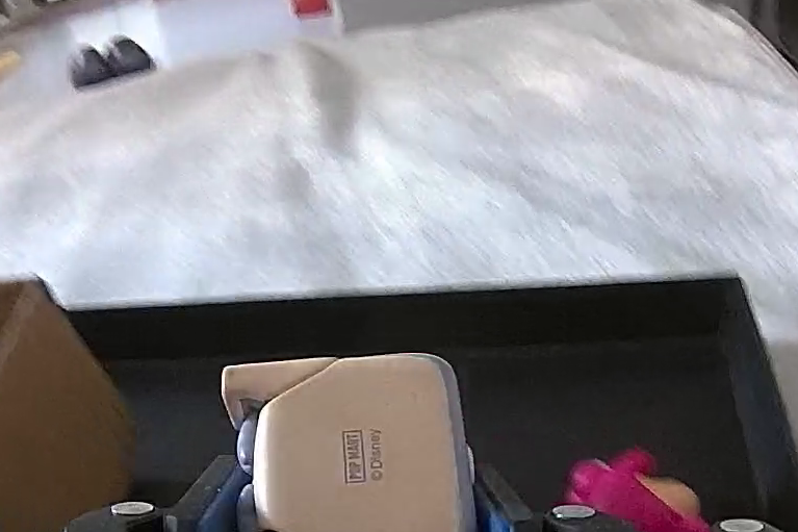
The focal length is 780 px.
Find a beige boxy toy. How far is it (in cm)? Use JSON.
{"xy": [355, 450], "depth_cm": 11.0}
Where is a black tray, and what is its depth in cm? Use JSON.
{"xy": [563, 375], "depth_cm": 28.1}
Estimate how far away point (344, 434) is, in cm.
11.1
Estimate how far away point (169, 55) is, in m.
2.05
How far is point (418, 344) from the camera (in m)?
0.30
